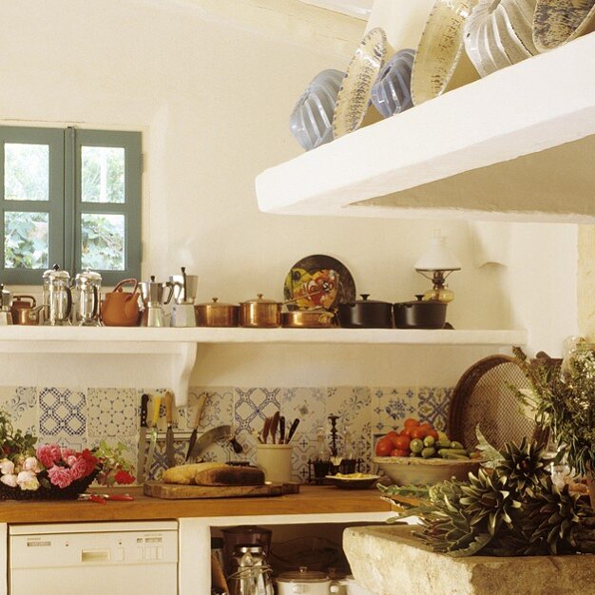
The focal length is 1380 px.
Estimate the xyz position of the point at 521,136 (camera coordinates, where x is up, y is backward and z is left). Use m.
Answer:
(0.36, -3.07, -0.50)

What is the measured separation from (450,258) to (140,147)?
61.1 inches

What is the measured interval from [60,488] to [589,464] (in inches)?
106

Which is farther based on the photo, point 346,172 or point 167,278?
point 167,278

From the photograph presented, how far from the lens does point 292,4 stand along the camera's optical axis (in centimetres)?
637

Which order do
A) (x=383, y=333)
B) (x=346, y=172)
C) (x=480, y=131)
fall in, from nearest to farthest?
(x=480, y=131)
(x=346, y=172)
(x=383, y=333)

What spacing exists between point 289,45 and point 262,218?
861 millimetres

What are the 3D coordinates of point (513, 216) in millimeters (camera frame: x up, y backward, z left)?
(264, -4467, -702)

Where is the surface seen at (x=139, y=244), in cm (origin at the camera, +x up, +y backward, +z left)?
(25, -653, 74)

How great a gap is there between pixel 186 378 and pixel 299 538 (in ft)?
3.08

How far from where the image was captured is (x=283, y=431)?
20.9 ft

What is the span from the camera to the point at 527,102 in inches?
117

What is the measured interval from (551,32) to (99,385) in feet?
12.4

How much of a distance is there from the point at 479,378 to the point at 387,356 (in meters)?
0.48

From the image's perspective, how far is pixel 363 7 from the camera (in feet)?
19.6

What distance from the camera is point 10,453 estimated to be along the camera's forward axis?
5.68 m

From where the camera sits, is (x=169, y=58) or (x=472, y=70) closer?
(x=472, y=70)

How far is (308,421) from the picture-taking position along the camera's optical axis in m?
6.65

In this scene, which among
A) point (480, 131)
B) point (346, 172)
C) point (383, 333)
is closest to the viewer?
point (480, 131)

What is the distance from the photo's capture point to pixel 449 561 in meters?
3.24

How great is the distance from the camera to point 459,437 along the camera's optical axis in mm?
6618

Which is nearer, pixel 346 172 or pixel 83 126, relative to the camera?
pixel 346 172

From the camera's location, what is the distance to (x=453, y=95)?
330cm
